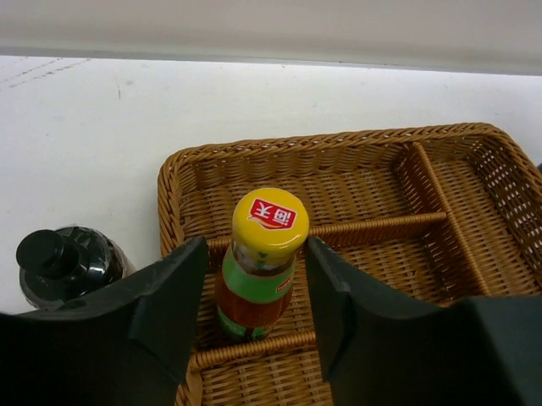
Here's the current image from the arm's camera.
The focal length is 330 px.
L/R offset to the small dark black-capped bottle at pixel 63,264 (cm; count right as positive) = -11.0
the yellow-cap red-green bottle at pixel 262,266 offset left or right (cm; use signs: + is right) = +0.4
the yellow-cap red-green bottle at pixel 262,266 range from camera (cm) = 15.0
